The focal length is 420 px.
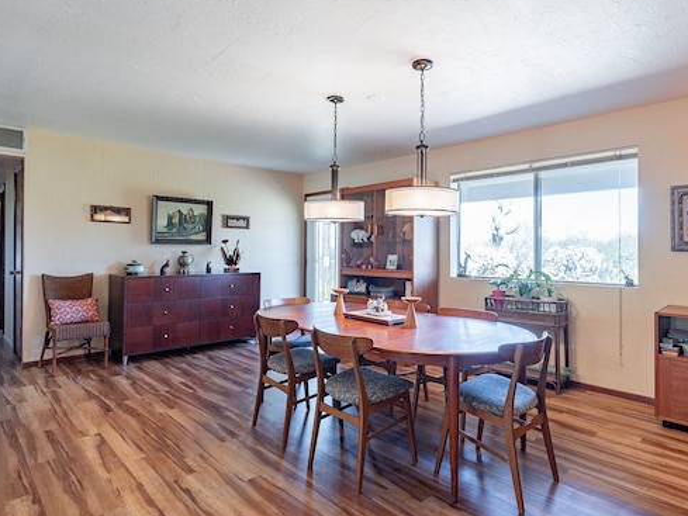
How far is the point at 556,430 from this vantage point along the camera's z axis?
287cm

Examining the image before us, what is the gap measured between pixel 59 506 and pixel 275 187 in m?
4.92

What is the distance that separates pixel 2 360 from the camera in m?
4.95

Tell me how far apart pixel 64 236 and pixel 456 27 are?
4658 mm

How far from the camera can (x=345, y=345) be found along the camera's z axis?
228cm

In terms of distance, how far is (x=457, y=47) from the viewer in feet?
8.01

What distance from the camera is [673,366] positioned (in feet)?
9.27

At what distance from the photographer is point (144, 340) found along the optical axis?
489 cm

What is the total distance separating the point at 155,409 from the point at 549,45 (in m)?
3.79

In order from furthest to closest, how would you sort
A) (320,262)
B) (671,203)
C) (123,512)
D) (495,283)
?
(320,262) → (495,283) → (671,203) → (123,512)

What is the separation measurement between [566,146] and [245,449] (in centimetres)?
367

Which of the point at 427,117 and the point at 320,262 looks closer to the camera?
the point at 427,117

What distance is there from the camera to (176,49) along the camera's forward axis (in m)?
2.63

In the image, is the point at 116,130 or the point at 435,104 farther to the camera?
the point at 116,130

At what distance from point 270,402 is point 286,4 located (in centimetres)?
289

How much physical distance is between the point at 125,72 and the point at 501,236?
3.60 meters

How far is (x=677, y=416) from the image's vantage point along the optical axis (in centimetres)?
279

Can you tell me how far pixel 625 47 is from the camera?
2.33 meters

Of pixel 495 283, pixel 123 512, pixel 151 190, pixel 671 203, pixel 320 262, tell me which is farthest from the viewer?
pixel 320 262

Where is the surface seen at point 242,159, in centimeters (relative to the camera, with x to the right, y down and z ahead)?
(-135, -133, 577)

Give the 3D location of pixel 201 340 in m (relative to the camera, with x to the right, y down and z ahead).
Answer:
(-1.73, 1.02, 5.31)

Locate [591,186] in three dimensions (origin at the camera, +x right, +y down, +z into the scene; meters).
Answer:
(2.29, -0.66, 3.69)

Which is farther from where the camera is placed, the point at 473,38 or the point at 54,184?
the point at 54,184
